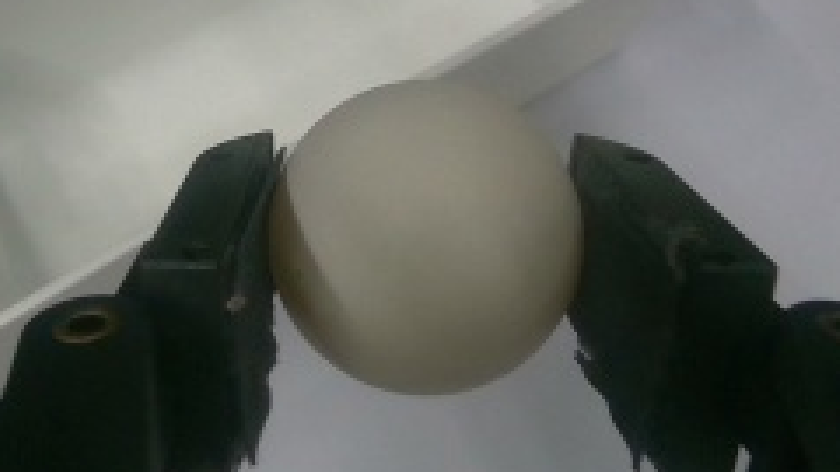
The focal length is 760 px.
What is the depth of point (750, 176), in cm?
28.0
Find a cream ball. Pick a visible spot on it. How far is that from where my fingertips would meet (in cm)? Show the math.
Where the fingertips would meet: at (405, 201), depth ≈ 11.2 cm
Cream ball: at (428, 263), depth ≈ 8.8 cm
Forward = object depth - fingertip depth = 8.8 - 11.2 = -2.4 cm
Right of the fingertips ≈ 0.1 cm
Down from the fingertips ≈ 0.6 cm
Total distance = √(forward² + right² + down²) = √((-2.4)² + 0.1² + 0.6²) = 2.5 cm
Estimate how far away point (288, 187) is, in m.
0.098
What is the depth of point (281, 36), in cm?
29.3
